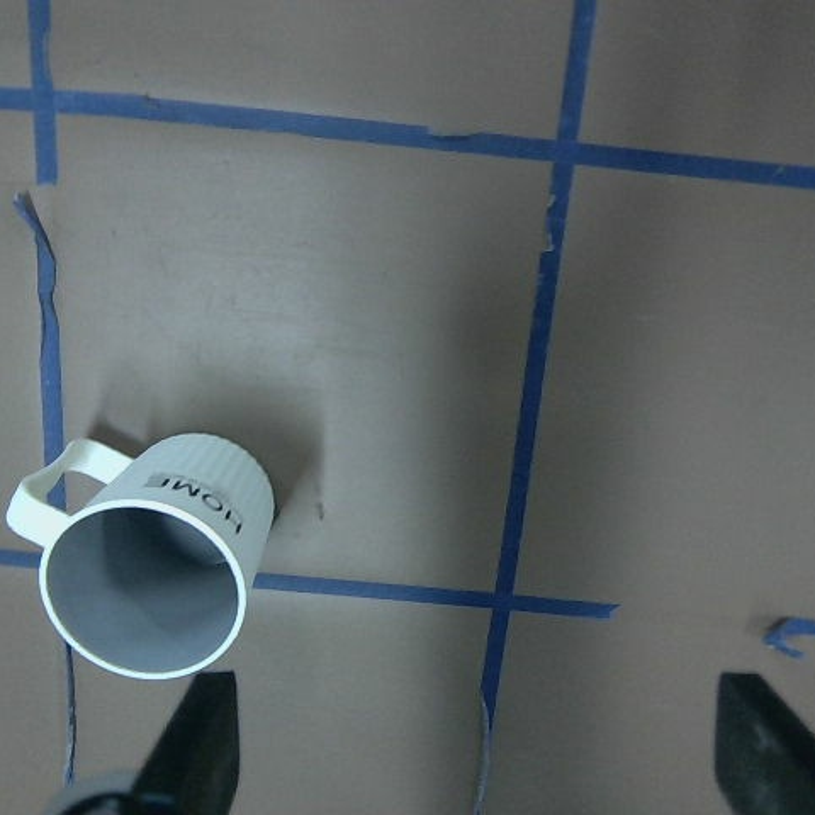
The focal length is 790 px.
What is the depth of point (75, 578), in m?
0.320
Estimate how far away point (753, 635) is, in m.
0.414
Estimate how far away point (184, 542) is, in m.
0.390
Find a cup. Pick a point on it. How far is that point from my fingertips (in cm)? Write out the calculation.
Where the fingertips would meet: pixel (471, 692), depth ≈ 16.0 cm
Cup: pixel (131, 598), depth ≈ 34.2 cm
Forward = object depth − fingertip depth = 34.2 − 16.0 = 18.2 cm
Right of the fingertips ≈ -13.5 cm
Down from the fingertips ≈ 2.5 cm
Straight-line distance = √(forward² + right² + down²) = √(18.2² + (-13.5)² + 2.5²) = 22.8 cm
